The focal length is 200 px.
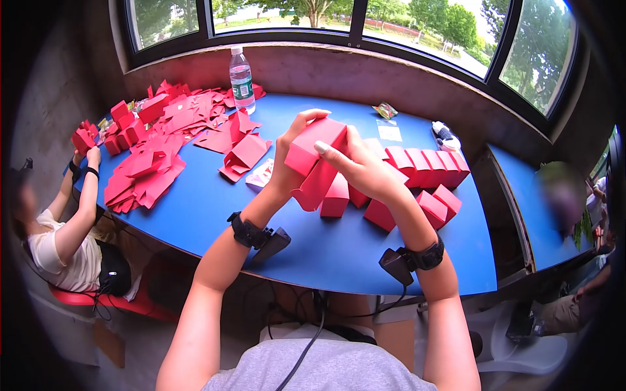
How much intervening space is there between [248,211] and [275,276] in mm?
131

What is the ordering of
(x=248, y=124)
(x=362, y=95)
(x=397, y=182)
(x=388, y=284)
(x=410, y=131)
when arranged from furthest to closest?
(x=362, y=95) > (x=410, y=131) > (x=248, y=124) > (x=388, y=284) > (x=397, y=182)

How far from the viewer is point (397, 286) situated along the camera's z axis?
0.32m

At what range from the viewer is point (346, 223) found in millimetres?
400

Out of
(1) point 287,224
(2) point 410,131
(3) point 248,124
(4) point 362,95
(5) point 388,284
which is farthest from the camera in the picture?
(4) point 362,95

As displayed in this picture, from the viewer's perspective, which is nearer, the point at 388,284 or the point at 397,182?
the point at 397,182

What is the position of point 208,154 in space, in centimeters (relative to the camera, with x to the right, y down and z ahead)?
(-29.1, -8.4, 48.4)

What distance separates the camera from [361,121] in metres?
0.59

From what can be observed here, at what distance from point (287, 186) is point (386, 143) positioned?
37.0 cm

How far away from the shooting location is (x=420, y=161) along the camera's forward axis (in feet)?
1.35

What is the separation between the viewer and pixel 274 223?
38.8 centimetres

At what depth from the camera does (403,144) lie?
543 millimetres

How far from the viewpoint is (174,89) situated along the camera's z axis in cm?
60.7

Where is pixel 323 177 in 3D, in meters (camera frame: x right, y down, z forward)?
(0.009, -0.012, 0.271)

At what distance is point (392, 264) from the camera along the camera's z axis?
255 mm

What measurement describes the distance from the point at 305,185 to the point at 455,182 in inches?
15.62

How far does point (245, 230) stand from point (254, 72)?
612mm

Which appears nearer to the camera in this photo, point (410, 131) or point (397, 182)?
point (397, 182)

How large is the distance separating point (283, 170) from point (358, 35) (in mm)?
586

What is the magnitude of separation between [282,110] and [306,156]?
0.43m

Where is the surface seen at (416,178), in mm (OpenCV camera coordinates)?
(219, -16, 399)

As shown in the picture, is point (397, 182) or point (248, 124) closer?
point (397, 182)

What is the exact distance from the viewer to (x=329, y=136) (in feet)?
0.85
